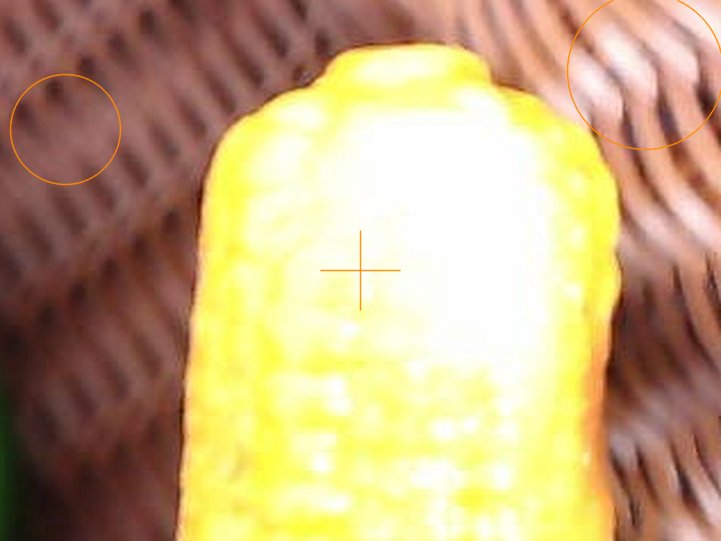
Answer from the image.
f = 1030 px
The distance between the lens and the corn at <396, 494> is 8.2 cm.
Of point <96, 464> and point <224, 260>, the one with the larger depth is point <96, 464>.
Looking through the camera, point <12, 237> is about 14.1 cm away.
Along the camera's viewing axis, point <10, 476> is 12.6 cm out.
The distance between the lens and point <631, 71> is 11.1 cm.
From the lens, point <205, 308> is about 9.1 cm away.
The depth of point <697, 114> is 10.8 cm.
